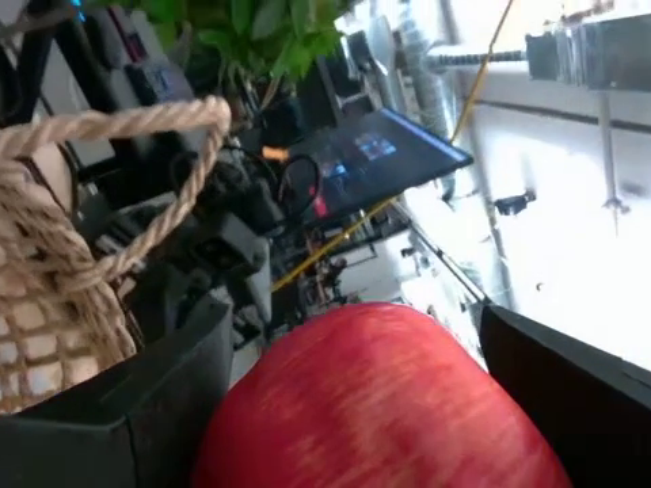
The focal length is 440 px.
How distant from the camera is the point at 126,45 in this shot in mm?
893

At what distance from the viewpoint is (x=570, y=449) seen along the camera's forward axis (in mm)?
75

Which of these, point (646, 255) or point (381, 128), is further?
point (646, 255)

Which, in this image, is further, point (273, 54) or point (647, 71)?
point (647, 71)

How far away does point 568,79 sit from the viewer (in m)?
2.812

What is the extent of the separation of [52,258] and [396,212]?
532.7cm

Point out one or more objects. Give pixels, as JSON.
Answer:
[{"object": "red toy apple", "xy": [381, 399]}]

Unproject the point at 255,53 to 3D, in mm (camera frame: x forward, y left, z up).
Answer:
(360, 57, 156)

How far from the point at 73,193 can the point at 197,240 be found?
339 millimetres

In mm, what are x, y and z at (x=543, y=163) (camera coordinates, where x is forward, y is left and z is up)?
(3725, -1851, 686)

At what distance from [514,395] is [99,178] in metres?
0.767

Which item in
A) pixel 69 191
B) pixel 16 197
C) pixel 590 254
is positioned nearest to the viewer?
pixel 16 197

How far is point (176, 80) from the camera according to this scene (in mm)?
1170

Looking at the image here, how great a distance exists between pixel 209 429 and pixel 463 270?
17.200ft

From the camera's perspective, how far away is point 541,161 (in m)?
3.738

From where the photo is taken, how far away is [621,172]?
296.0cm

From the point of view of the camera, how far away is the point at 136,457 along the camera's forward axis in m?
0.061

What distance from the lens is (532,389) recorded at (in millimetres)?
85
